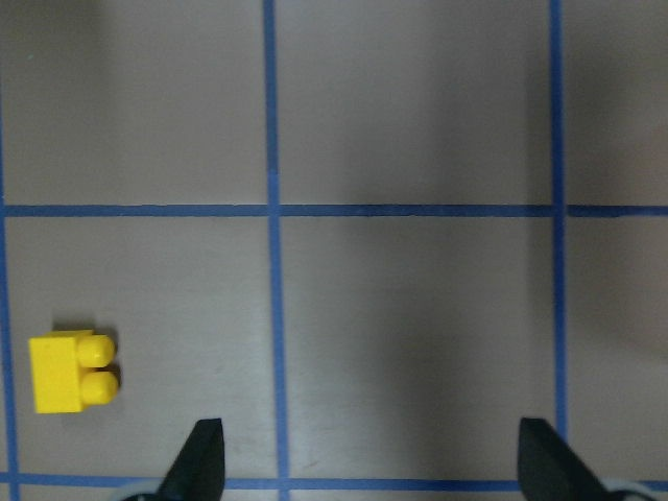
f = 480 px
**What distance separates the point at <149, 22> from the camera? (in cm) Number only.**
41.0

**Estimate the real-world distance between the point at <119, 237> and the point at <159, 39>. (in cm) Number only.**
17.2

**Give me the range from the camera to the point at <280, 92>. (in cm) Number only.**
41.0

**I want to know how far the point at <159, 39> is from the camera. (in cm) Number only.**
41.0

